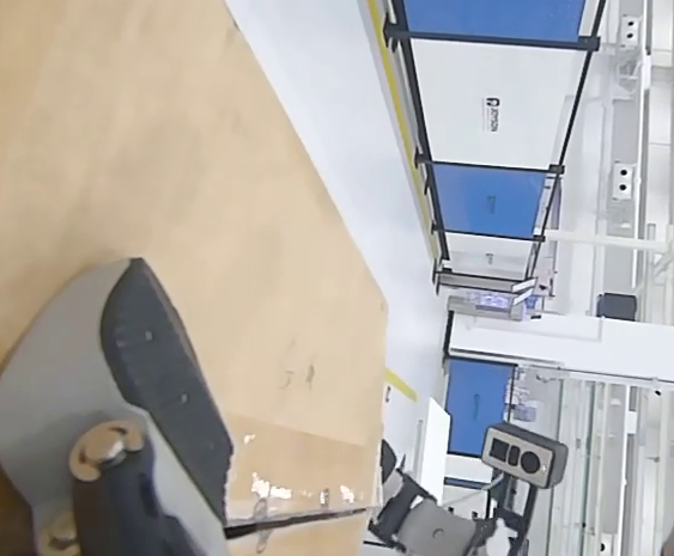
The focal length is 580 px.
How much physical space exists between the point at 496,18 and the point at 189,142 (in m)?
3.142

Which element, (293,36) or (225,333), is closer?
(225,333)

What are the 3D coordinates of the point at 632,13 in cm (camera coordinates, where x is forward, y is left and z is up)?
(617.9, -342.7, 312.1)

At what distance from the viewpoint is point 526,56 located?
10.056 feet

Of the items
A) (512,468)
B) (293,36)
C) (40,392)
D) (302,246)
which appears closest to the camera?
(40,392)

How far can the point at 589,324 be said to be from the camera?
20.709ft

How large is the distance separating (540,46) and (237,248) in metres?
3.260

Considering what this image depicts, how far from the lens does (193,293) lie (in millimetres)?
144

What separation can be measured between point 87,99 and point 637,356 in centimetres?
701.7

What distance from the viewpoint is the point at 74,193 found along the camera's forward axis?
10.3 cm

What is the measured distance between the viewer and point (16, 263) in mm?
91

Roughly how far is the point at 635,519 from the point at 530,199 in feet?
15.809

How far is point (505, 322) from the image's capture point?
662.0cm

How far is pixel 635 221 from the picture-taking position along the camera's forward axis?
6340 mm

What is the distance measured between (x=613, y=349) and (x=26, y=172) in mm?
6972

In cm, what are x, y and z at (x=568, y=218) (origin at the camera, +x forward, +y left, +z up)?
(645.6, -272.9, 71.2)

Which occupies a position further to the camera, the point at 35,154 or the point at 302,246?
the point at 302,246

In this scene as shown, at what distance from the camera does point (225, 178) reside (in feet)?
0.491

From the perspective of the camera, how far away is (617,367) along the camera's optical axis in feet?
20.245

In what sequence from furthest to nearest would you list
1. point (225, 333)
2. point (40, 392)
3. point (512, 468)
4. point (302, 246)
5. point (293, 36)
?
1. point (293, 36)
2. point (512, 468)
3. point (302, 246)
4. point (225, 333)
5. point (40, 392)

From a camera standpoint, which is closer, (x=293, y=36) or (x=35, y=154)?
(x=35, y=154)

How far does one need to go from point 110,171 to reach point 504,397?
725.2 centimetres

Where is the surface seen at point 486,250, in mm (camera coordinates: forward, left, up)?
(6067, -1628, 299)
